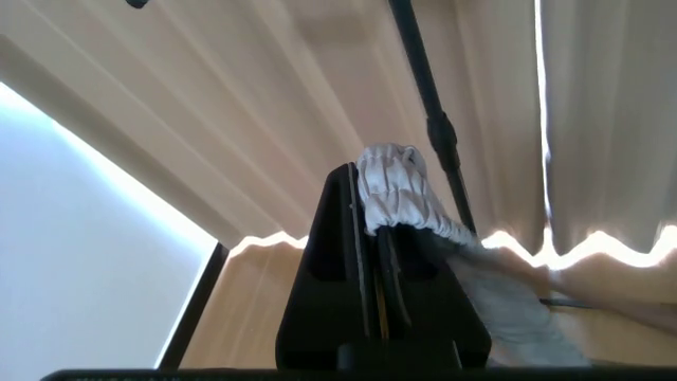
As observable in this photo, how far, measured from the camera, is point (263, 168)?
1.19 meters

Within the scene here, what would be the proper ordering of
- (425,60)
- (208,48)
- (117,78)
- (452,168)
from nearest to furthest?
(425,60)
(452,168)
(208,48)
(117,78)

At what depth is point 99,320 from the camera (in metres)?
1.25

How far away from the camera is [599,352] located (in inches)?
35.71

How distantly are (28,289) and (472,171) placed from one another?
136.4 centimetres

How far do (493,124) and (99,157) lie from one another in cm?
130.6

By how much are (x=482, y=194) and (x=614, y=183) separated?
0.30m

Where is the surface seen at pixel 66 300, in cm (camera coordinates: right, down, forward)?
(-89.0, 37.4, 115.9)

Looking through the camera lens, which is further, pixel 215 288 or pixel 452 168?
pixel 215 288

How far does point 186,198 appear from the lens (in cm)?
151.2

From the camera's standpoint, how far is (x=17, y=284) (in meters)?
1.04

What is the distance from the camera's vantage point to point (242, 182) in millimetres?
1313

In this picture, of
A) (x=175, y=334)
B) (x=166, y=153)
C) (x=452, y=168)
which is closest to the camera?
(x=452, y=168)

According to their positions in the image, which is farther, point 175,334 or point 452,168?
point 175,334

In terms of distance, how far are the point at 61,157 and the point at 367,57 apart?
1073mm

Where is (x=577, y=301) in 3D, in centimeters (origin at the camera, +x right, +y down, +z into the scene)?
(69.7, 32.6, 99.6)

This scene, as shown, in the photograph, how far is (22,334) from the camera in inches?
41.78

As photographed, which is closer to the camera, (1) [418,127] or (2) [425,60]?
(2) [425,60]

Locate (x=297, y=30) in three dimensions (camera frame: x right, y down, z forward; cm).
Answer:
(-7.1, -30.6, 68.3)

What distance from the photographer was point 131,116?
1138mm

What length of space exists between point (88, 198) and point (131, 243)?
24.0cm

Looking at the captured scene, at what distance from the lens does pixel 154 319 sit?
1.44 m

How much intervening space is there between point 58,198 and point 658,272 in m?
1.81
